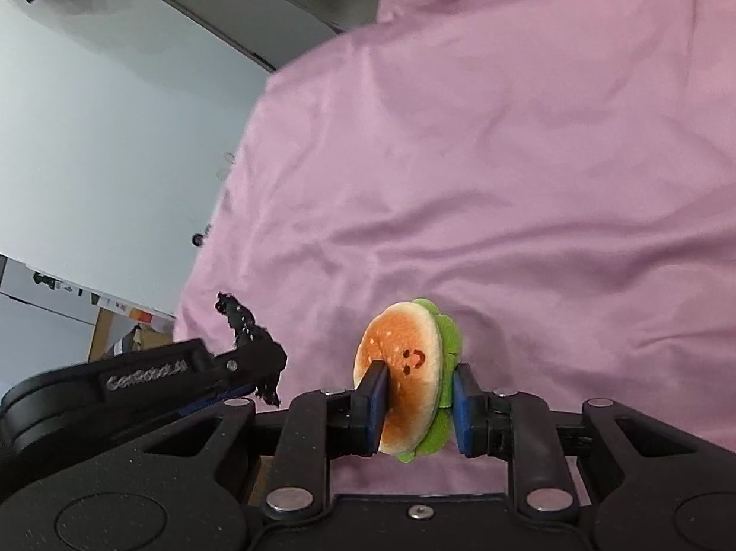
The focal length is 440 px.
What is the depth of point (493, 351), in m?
0.223
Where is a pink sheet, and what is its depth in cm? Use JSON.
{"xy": [621, 157], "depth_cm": 20.9}
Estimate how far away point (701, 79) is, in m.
0.185
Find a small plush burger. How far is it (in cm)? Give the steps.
Pixel: (420, 344)
Edges: (395, 455), (415, 299)
Apparent span = √((415 - 395)² + (455 - 299)²) = 157 px
Actual span ≈ 5.2 cm
Depth = focal length × actual span / apparent span = 440 × 5.2 / 157 = 14.6 cm
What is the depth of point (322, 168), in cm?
36.2
